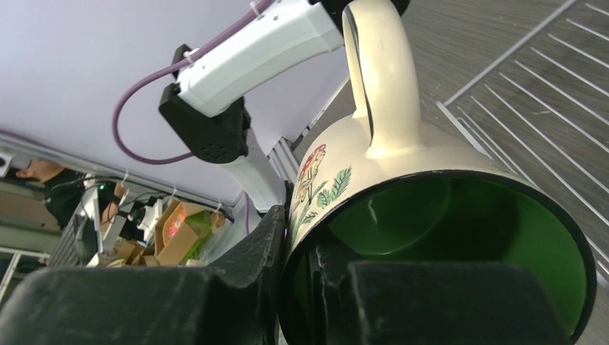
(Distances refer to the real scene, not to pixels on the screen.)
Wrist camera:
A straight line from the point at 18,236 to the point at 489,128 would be 487.8 cm long.
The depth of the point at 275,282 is 9.4 cm.
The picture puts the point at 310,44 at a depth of 28.2 cm.
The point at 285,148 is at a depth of 89.9 cm.
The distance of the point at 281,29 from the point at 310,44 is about 3.0 cm.
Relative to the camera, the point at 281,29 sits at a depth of 26.9 cm.
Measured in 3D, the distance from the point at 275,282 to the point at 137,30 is 72.6 cm.
